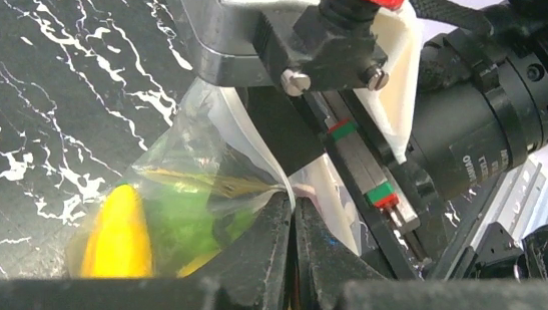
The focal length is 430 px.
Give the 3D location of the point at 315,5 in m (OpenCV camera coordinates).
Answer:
(0.008, -0.029, 0.084)

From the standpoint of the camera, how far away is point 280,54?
0.276 ft

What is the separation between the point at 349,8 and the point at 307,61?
0.041 feet

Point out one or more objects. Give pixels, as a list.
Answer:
- yellow banana [117,235]

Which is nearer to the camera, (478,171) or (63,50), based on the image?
(478,171)

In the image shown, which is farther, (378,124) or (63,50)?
(63,50)

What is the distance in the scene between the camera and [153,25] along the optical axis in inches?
17.37

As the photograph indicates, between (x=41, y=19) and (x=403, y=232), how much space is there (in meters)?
0.386

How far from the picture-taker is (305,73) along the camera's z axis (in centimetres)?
8.6

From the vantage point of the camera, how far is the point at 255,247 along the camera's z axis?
96mm

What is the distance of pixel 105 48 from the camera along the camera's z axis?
0.404m

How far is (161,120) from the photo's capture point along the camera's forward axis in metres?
0.400

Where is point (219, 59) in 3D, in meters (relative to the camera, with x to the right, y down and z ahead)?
(-0.011, -0.020, 0.091)

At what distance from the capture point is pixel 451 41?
149mm

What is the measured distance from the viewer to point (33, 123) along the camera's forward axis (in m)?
0.346

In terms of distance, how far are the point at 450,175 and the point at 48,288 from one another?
135 mm

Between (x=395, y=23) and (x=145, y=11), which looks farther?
(x=145, y=11)

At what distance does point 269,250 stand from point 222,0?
52 mm
